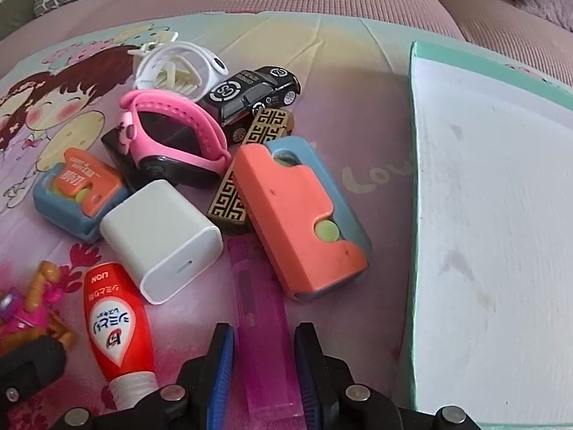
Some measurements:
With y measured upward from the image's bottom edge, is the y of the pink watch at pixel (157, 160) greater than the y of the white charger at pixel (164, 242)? yes
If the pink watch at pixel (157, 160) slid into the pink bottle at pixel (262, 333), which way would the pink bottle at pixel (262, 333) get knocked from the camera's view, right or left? right
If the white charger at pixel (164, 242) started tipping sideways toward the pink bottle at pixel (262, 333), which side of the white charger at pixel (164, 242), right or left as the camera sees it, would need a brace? right
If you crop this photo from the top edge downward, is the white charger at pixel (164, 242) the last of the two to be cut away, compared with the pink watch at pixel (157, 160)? yes
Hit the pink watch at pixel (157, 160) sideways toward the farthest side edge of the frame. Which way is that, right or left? right
